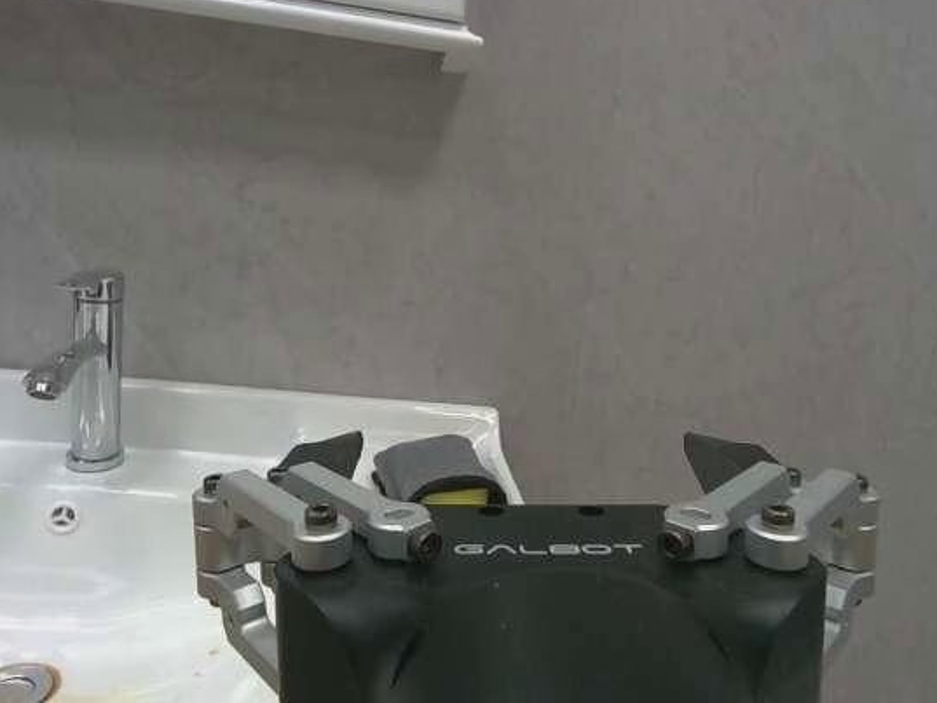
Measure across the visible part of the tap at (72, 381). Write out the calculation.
Actual size ≈ 19.4 cm
Edges: (72, 470), (74, 274)
Size in the image = √((74 - 72)² + (470 - 274)²) = 196 px
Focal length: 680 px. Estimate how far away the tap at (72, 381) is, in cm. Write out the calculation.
Depth = focal length × actual size / size in the image = 680 × 19.4 / 196 = 67.3 cm
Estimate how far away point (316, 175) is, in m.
0.730
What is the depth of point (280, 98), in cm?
71.5
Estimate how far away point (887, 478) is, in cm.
86.9
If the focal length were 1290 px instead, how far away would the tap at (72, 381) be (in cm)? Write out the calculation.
Depth = focal length × actual size / size in the image = 1290 × 19.4 / 196 = 127.7 cm
